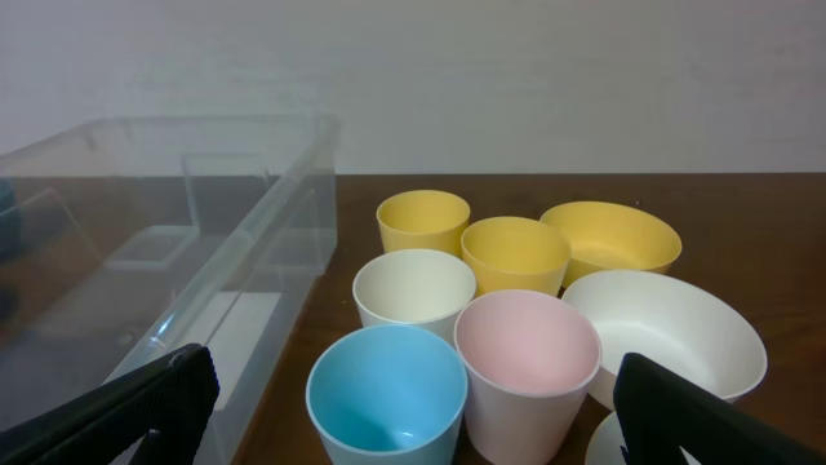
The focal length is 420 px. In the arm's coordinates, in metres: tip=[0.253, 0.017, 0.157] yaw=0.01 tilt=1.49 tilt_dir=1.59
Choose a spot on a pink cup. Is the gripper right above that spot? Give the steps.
Pink cup: pixel (528, 370)
Where the gripper would land: below the picture
Offset right in the picture ≈ 0.063 m
Offset up in the picture ≈ 0.121 m
Picture right, in the arm's axes = (cos(yaw), sin(yaw)) = (cos(0.01), sin(0.01)) = (1.000, 0.010)
Picture up, in the arm's axes = (-sin(yaw), cos(yaw)) = (-0.010, 1.000)
Move = offset right * picture right + offset up * picture up = 0.063 * (1.000, 0.010) + 0.121 * (-0.010, 1.000) = (0.062, 0.122) m
New position = tip + move = (0.253, 0.017) + (0.062, 0.122) = (0.315, 0.139) m
Length of the move = sqrt(0.062^2 + 0.122^2) = 0.137 m
Lined up (within 0.02 m)? 0.137 >= 0.02, so no
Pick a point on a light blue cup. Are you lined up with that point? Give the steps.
Light blue cup: pixel (389, 393)
Where the gripper would land: below the picture
Offset right in the picture ≈ -0.024 m
Offset up in the picture ≈ 0.104 m
Picture right, in the arm's axes = (cos(yaw), sin(yaw)) = (cos(0.01), sin(0.01)) = (1.000, 0.010)
Picture up, in the arm's axes = (-sin(yaw), cos(yaw)) = (-0.010, 1.000)
Move = offset right * picture right + offset up * picture up = -0.024 * (1.000, 0.010) + 0.104 * (-0.010, 1.000) = (-0.025, 0.104) m
New position = tip + move = (0.253, 0.017) + (-0.025, 0.104) = (0.228, 0.121) m
Length of the move = sqrt((-0.025)^2 + 0.104^2) = 0.107 m
Lined up (within 0.02 m)? 0.107 >= 0.02, so no
